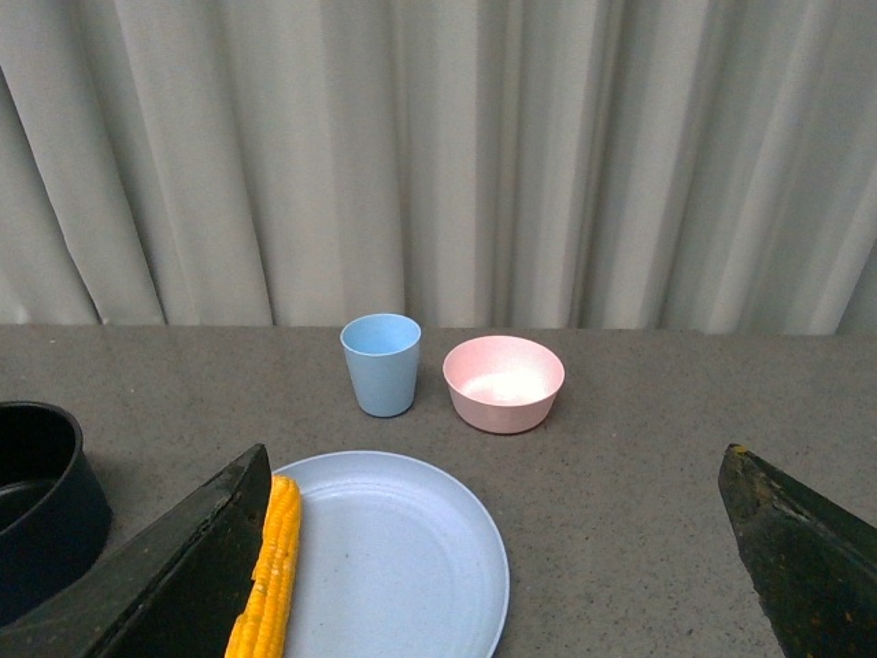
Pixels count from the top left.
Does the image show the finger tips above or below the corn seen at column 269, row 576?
above

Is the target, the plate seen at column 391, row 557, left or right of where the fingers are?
left

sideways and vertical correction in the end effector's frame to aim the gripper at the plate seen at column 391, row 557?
left 4.4cm, then down 27.3cm

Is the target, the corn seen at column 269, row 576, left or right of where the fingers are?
left

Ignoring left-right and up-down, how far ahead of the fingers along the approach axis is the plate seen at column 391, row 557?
19.0cm

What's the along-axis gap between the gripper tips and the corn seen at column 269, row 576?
14.6cm

